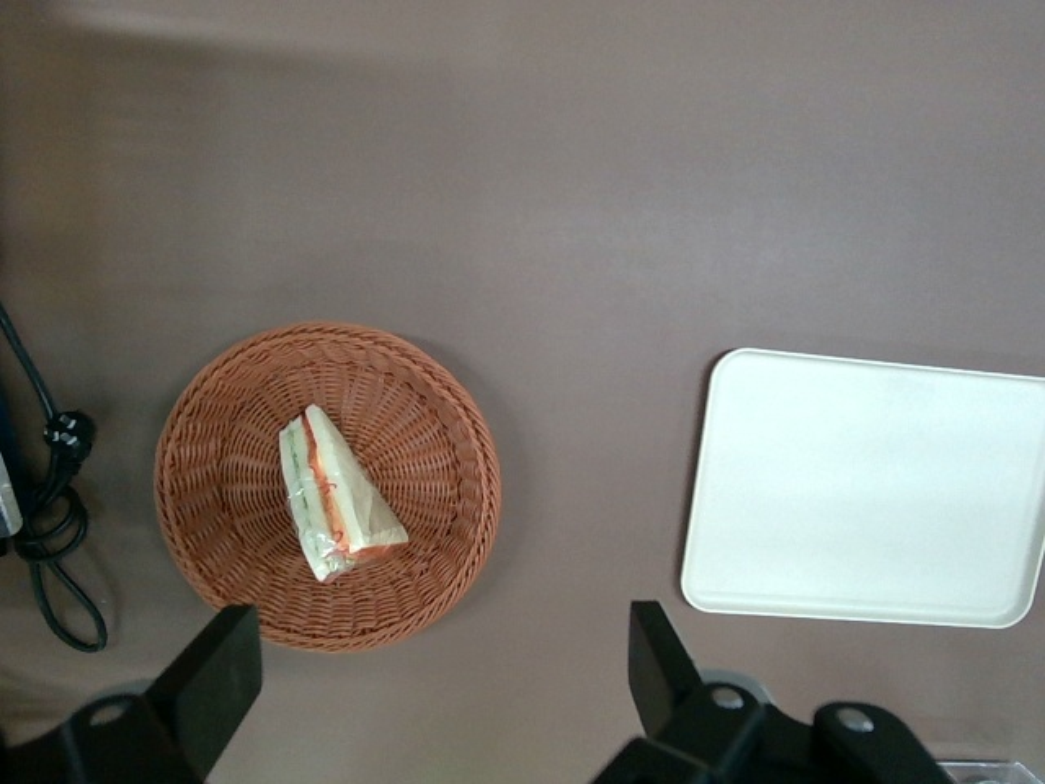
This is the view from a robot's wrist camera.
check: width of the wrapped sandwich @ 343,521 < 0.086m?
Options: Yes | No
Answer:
Yes
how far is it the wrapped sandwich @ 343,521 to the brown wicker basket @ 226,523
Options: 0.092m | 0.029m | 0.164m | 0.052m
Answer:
0.164m
